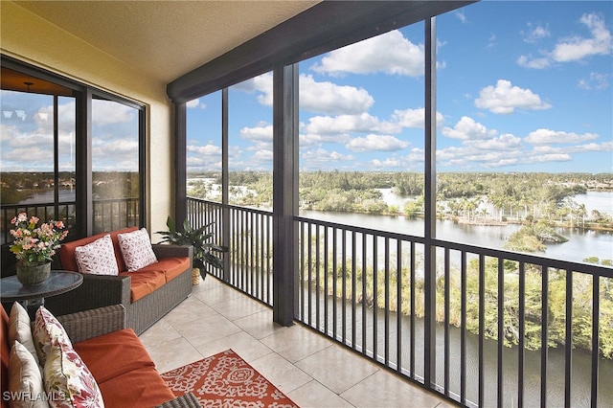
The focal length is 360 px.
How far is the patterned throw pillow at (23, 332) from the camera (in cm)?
152.5
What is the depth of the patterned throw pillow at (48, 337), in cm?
145.6
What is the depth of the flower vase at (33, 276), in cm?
243.0
